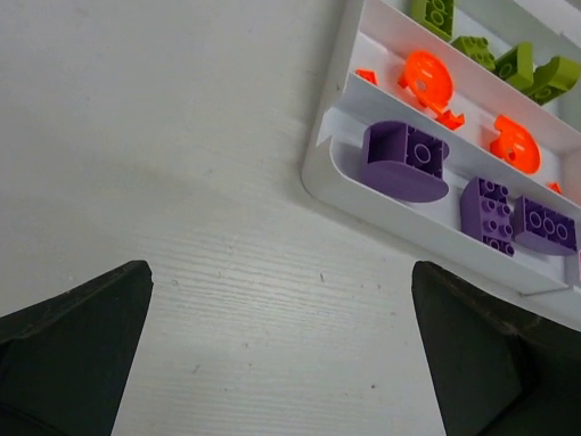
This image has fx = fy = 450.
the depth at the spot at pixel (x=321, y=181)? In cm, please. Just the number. 27.1
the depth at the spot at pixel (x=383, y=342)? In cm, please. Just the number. 28.0
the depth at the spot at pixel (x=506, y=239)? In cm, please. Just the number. 32.8
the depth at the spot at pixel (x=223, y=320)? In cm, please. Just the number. 24.0
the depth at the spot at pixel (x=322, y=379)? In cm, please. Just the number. 25.5
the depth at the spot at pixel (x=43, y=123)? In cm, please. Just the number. 22.9
